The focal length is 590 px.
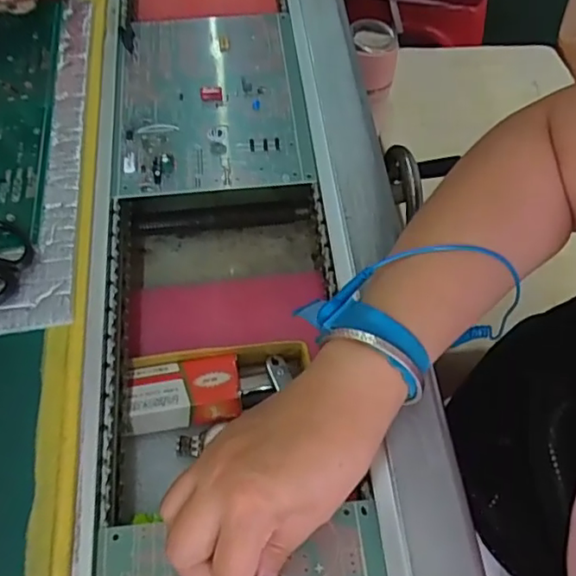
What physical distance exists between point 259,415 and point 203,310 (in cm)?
20.7

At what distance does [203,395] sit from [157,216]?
0.168 metres

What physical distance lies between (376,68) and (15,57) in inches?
13.62

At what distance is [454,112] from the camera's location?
2.547 ft

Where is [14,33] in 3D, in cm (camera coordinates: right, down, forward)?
(-21.8, -20.3, 46.3)

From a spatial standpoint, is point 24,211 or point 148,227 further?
point 148,227

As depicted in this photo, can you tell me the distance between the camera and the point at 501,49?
80.0cm

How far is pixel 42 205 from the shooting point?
38.5 cm

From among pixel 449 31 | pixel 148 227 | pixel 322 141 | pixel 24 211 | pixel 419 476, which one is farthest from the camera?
pixel 449 31

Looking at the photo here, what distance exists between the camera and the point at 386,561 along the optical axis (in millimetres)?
305

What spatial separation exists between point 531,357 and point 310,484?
0.854 feet

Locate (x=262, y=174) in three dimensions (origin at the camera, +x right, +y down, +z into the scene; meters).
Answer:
(-0.018, -0.083, 0.426)

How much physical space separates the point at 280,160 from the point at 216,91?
0.262ft

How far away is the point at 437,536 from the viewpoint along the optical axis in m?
0.301

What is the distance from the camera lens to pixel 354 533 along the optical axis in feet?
1.017

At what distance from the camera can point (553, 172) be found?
327 mm

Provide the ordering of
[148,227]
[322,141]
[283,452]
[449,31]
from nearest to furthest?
1. [283,452]
2. [322,141]
3. [148,227]
4. [449,31]

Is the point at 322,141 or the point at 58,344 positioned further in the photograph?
the point at 322,141

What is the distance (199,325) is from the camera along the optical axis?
0.479 meters

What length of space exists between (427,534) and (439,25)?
0.981 metres

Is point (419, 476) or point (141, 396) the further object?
point (141, 396)

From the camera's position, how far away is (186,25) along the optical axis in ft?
1.640

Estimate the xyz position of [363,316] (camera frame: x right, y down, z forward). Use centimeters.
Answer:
(3.8, 1.4, 29.6)
